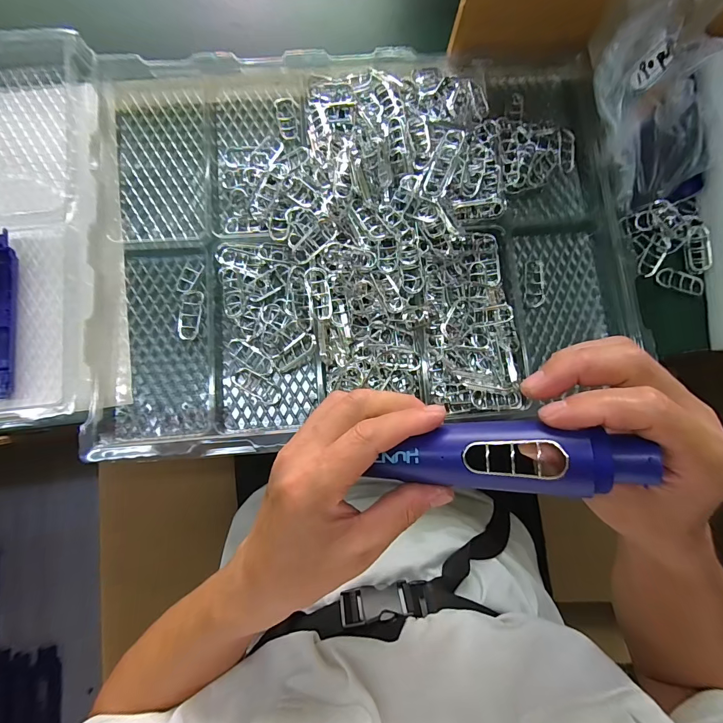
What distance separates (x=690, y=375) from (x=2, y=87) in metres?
1.35

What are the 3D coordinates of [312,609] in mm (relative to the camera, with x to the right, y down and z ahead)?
(-43, 217, 325)

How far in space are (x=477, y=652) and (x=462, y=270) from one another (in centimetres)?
33.3

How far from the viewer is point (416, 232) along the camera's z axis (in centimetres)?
37.9

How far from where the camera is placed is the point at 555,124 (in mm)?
431

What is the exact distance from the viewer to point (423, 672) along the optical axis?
0.25 metres

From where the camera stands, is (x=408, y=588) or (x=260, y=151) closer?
(x=408, y=588)

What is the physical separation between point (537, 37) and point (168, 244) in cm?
48.6

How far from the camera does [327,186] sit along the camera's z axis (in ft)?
1.24

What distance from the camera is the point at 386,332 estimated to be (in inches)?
14.87

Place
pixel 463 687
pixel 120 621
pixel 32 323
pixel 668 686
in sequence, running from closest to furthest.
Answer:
1. pixel 463 687
2. pixel 668 686
3. pixel 32 323
4. pixel 120 621

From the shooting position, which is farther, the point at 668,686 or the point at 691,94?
the point at 691,94

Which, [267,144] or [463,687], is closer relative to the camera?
[463,687]

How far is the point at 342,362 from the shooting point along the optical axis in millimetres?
365

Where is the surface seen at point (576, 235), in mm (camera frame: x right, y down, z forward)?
(244, -144, 419)

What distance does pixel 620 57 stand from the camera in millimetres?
375

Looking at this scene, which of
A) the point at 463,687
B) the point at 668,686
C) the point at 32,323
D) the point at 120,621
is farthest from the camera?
the point at 120,621

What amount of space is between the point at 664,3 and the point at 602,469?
49.0 cm

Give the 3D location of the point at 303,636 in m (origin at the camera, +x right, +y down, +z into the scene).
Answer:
(-0.045, 0.216, 0.291)

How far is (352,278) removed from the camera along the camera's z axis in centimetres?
37.3

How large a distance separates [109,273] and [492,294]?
0.40 m

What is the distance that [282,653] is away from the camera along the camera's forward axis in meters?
0.29

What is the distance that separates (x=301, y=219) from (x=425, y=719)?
409mm
